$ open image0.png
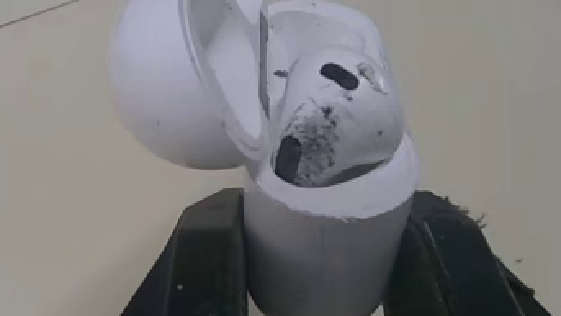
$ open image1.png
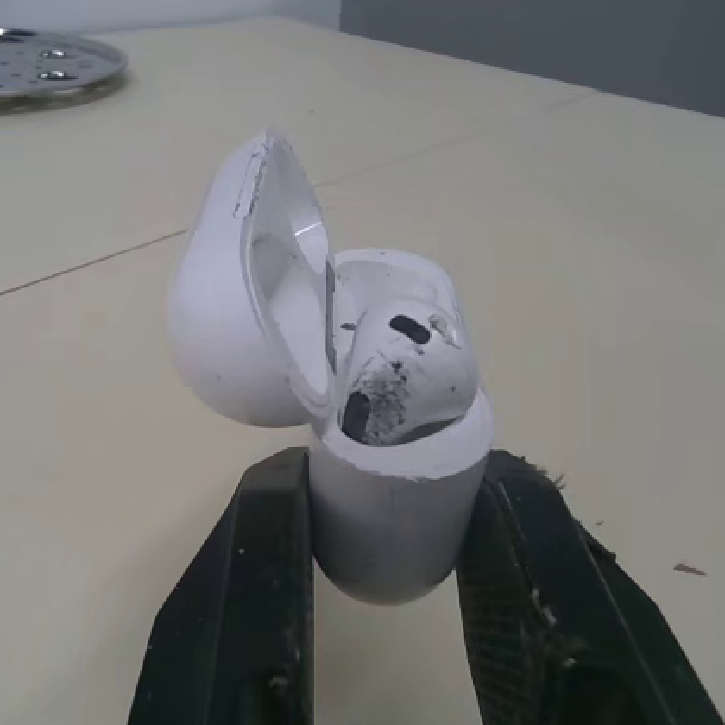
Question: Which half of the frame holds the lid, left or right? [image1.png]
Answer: Left

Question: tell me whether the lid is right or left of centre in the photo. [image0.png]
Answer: Left

